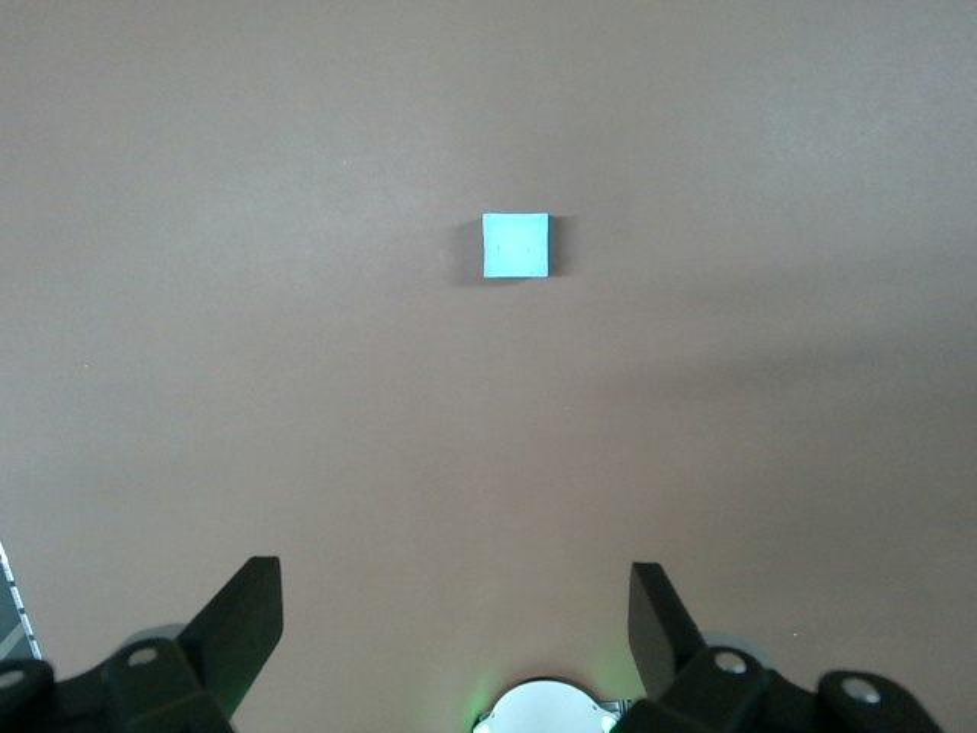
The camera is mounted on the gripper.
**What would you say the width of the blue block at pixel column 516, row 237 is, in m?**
0.06

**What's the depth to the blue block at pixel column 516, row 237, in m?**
0.56

